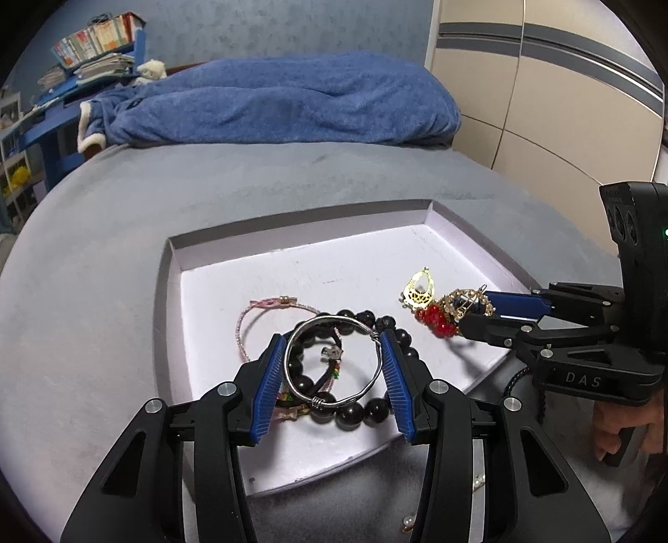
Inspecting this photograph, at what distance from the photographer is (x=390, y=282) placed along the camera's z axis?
22.0 cm

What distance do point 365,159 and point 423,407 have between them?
57.3 centimetres

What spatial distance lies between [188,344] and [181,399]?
1.89 inches

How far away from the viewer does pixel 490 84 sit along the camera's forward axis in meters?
0.993

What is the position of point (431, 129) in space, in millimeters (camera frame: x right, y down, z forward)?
(343, -516, 755)

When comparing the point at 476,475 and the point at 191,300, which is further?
the point at 191,300

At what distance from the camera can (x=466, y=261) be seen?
0.855ft

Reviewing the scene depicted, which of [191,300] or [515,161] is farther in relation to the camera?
[515,161]

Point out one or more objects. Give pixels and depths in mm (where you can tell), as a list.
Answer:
- clip [468,301]: 171 mm
- blue blanket [272,105]: 653 mm
- silver wire bangle [361,394]
- pink cord bracelet [246,318]
- red beads [436,320]: 179 mm
- black bead bracelet [355,418]

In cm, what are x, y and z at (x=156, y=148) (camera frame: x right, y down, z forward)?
(-53.9, -38.6, 56.8)

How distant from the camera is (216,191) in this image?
336 millimetres

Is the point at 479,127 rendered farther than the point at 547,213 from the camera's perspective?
Yes

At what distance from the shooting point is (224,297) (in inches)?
7.22

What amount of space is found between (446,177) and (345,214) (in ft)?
1.415

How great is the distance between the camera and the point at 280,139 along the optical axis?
2.307ft

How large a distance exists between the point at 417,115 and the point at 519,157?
77.7cm

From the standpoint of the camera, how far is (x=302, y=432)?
11.7 cm

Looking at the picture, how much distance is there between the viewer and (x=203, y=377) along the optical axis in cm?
13.2
